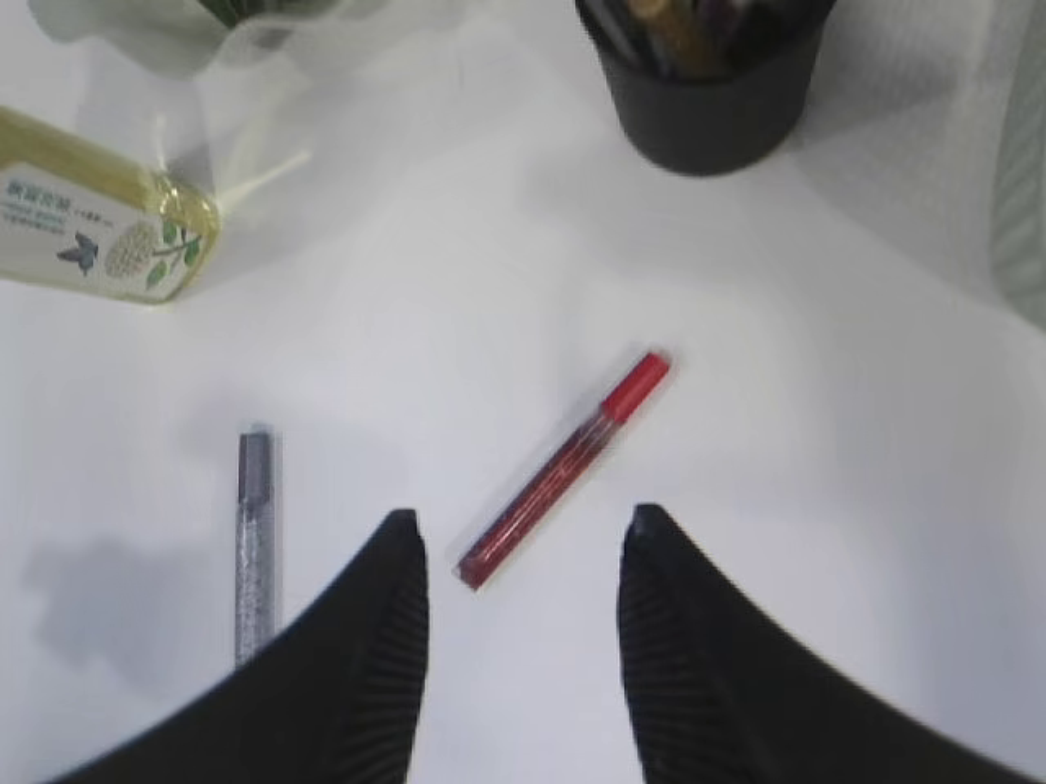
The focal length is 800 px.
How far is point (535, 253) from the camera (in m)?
0.356
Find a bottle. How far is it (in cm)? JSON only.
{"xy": [98, 229], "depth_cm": 32.6}
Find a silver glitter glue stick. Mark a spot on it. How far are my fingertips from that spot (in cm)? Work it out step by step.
Where the fingertips would meet: pixel (518, 529), depth ~ 12.1 cm
Silver glitter glue stick: pixel (254, 541), depth ~ 36.7 cm
Ahead = object depth - fingertip depth = 36.7 - 12.1 = 24.6 cm
Right of the fingertips ~ -12.3 cm
Down from the fingertips ~ 5.7 cm
Total distance = sqrt(ahead**2 + right**2 + down**2) = sqrt(24.6**2 + (-12.3)**2 + 5.7**2) = 28.1 cm
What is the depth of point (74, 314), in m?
0.412
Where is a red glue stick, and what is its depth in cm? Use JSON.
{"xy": [564, 471], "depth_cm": 33.5}
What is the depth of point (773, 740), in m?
0.064
